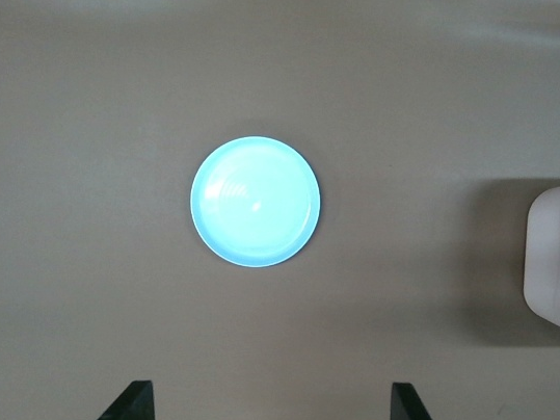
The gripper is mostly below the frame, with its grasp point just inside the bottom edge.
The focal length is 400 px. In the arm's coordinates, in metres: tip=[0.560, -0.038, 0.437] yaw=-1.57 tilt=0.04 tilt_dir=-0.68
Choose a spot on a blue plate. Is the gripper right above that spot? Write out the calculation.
Blue plate: at (256, 190)
Where the gripper would land: (283, 277)
Gap right in the image ≈ -0.037 m
Gap up in the image ≈ 0.129 m
Image right, in the arm's axes = (cos(yaw), sin(yaw)) = (cos(-1.57), sin(-1.57)) = (0.001, -1.000)
Image up, in the arm's axes = (-sin(yaw), cos(yaw)) = (1.000, 0.001)
Move = gap right × image right + gap up × image up = -0.037 × (0.001, -1.000) + 0.129 × (1.000, 0.001) = (0.129, 0.037) m
Goal = tip + move = (0.560, -0.038) + (0.129, 0.037) = (0.689, -0.001) m
Length of the move = √(0.129² + 0.037²) = 0.134 m
Lined up (within 0.02 m)? 0.134 ≥ 0.02, so no
